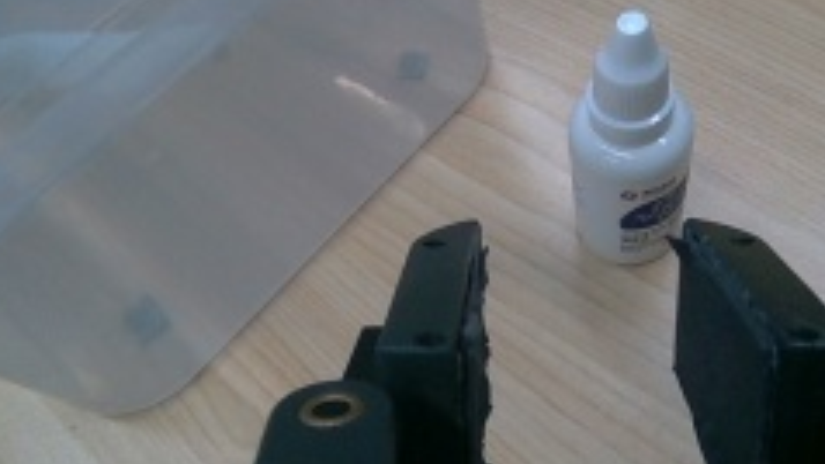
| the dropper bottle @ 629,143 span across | 0.029 m |
